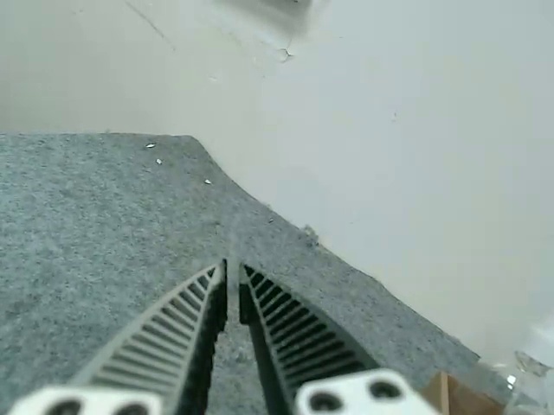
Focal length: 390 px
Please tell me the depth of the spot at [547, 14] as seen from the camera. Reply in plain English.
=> About 35.6 centimetres.
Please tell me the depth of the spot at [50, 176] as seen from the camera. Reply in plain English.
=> About 32.4 centimetres.
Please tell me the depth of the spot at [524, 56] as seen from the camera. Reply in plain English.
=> About 37.4 centimetres.
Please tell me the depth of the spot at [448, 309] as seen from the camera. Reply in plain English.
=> About 46.5 centimetres.
